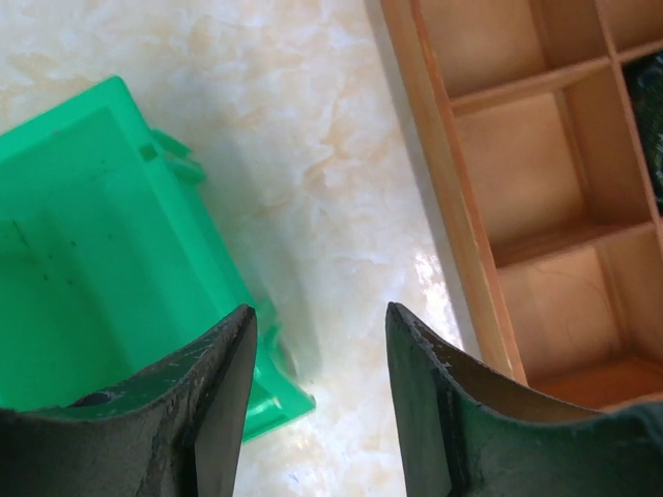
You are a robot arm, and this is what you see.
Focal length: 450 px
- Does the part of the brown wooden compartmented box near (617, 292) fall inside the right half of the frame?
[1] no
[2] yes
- 2
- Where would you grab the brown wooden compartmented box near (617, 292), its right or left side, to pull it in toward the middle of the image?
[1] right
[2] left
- 2
